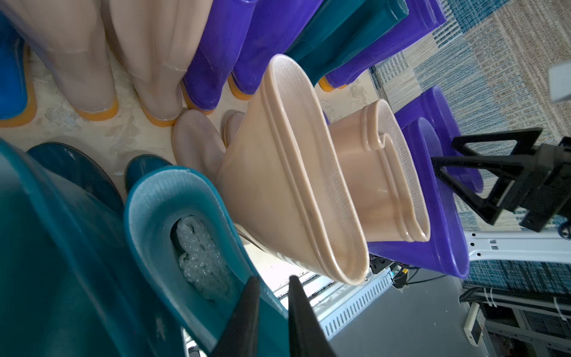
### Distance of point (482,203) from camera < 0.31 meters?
Yes

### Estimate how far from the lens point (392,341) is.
0.482 meters

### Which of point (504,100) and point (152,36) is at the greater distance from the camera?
Point (504,100)

